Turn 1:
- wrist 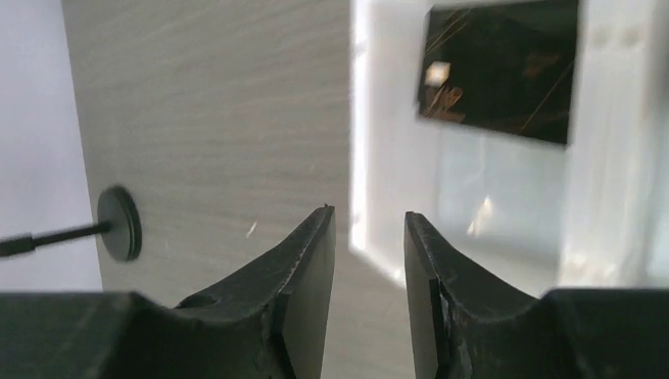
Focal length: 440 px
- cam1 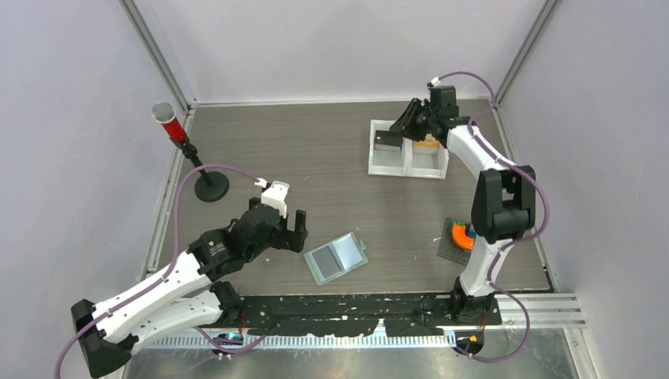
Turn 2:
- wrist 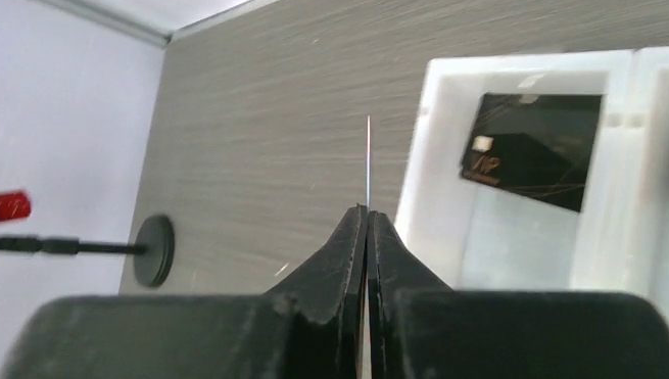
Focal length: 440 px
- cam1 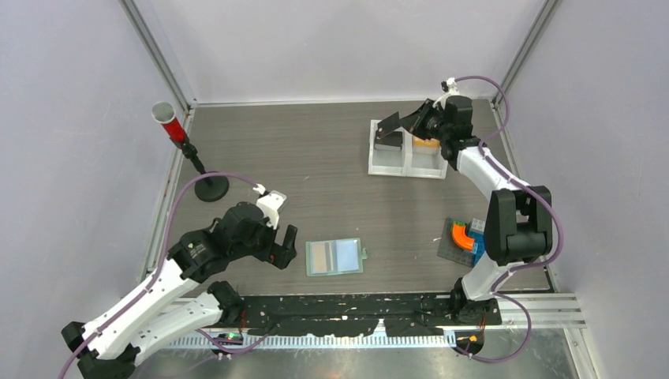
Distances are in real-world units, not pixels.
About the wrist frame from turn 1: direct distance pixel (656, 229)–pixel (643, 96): 3.9 inches
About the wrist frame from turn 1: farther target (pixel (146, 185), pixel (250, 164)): pixel (146, 185)
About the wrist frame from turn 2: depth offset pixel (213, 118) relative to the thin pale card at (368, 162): 9.5 inches
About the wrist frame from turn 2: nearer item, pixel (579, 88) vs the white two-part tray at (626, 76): the white two-part tray at (626, 76)
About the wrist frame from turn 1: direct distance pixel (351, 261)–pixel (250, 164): 5.6 inches
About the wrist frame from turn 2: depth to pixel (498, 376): 1.2 inches
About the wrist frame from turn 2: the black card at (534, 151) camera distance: 9.9 inches
